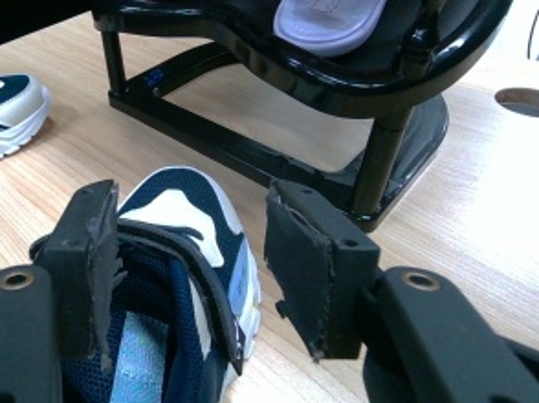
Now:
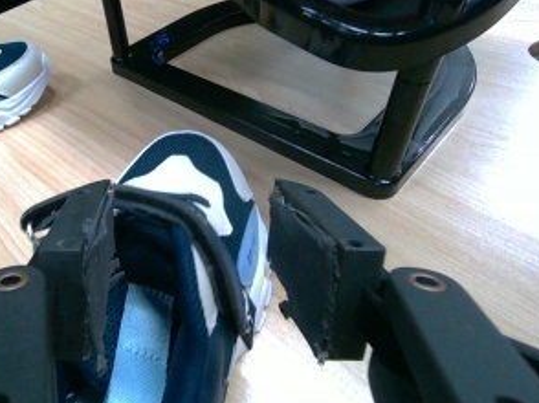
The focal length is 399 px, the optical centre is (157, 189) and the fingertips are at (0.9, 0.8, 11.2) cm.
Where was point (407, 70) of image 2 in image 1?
[383, 118]
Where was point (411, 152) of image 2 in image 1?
[390, 190]
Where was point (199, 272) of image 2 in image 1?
[194, 302]
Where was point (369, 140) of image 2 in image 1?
[351, 177]
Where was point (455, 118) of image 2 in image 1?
[429, 159]
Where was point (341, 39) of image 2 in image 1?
[323, 88]
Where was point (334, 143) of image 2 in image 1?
[319, 179]
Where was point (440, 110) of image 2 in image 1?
[416, 151]
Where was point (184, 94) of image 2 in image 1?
[178, 128]
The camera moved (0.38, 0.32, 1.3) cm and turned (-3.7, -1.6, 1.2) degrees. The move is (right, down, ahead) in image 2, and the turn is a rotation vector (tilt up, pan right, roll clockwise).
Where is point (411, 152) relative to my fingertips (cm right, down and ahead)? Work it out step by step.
Same point in image 1: (390, 190)
Lens distortion: small
Corrected for the turn = (390, 190) rotated by (3.7, 1.6, -1.2) degrees = (405, 159)
Disparity in y = 159 - 152 = 7 px, too small to triangulate
Depth ≈ 24.3 cm
Right of the camera = (x - centre x) × depth / focal length = (411 - 157) × 24.3 / 399 = 15.5 cm
Down from the camera = (y - centre y) × depth / focal length = (152 - 189) × 24.3 / 399 = -2.3 cm
Offset = (right, down, depth) - fingertips = (15.5, -2.3, 24.3) - (0.9, 0.8, 11.2) = (14.6, -3.1, 13.1) cm
If I closed now, would that point be between the fingertips? no
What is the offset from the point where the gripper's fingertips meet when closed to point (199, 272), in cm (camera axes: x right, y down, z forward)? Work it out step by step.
Same point in image 1: (194, 302)
Lens distortion: small
Corrected for the turn = (194, 302) rotated by (3.7, 1.6, -1.2) degrees = (207, 274)
Disparity in x = 207 - 199 = 8 px, too small to triangulate
Depth ≈ 10.3 cm
Right of the camera = (x - centre x) × depth / focal length = (199 - 157) × 10.3 / 399 = 1.1 cm
Down from the camera = (y - centre y) × depth / focal length = (272 - 189) × 10.3 / 399 = 2.1 cm
Offset = (right, down, depth) - fingertips = (1.1, 2.1, 10.3) - (0.9, 0.8, 11.2) = (0.2, 1.3, -0.9) cm
If I closed now, would that point be between the fingertips? yes
